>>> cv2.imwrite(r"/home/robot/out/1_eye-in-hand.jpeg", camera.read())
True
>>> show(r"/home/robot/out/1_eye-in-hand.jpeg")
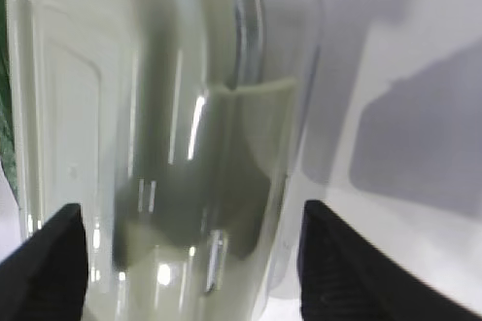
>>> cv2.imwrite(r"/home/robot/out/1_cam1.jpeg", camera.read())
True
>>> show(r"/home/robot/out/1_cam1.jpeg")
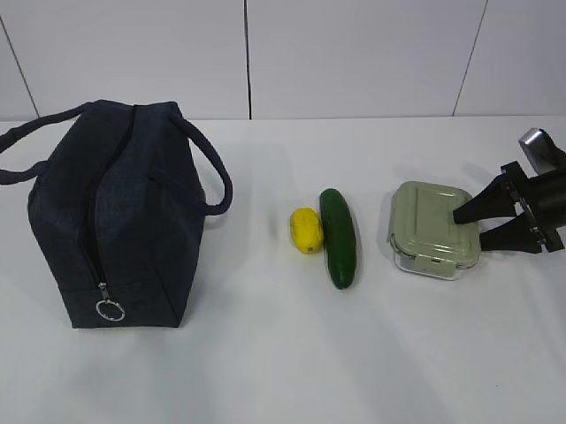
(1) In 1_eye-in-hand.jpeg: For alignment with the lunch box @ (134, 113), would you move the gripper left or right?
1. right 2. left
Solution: 2
